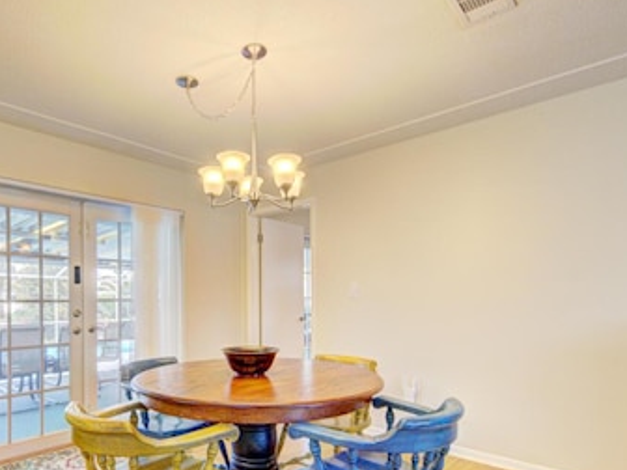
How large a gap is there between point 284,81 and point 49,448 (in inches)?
122

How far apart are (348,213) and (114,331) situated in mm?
2284

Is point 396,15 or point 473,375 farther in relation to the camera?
point 473,375

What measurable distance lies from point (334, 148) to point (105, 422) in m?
2.97

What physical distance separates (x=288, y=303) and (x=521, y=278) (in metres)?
2.53

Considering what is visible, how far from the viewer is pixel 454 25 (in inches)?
89.6

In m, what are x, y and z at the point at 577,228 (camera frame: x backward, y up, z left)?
(-2.98, 0.00, -1.56)

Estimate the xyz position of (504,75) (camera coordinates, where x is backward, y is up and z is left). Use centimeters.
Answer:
(-279, 86, -102)

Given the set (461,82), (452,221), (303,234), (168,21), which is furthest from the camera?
(303,234)

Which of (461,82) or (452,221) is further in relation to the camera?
(452,221)

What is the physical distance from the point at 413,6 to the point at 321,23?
39cm

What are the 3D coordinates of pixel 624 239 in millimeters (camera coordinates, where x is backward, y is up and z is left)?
(-2831, -68, -1738)

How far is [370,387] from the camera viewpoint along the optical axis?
182 centimetres

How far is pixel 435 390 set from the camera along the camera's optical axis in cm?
334

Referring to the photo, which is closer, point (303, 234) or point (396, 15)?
point (396, 15)

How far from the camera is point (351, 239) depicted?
3937 millimetres

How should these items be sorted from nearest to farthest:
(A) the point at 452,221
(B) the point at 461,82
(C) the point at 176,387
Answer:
(C) the point at 176,387 < (B) the point at 461,82 < (A) the point at 452,221

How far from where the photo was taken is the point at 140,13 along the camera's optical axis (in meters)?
1.97

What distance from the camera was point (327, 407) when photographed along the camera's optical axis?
1572mm

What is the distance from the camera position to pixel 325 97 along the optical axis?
291 cm

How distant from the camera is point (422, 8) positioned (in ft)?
7.01

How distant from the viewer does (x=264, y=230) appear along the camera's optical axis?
4690 millimetres

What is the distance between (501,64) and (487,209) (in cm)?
99
